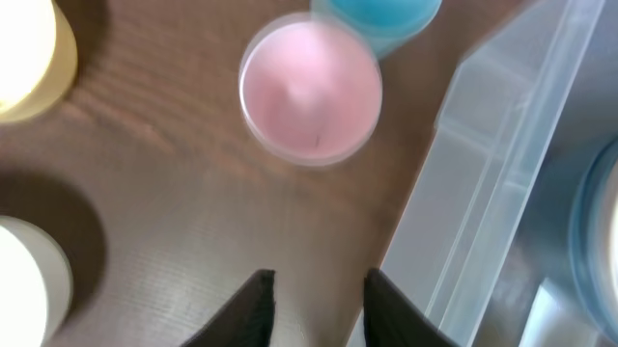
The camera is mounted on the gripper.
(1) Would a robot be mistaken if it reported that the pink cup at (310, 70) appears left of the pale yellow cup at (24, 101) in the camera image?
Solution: Yes.
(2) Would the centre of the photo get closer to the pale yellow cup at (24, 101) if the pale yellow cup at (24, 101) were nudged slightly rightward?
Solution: Yes.
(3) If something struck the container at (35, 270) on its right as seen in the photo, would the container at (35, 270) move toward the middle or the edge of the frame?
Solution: The edge.
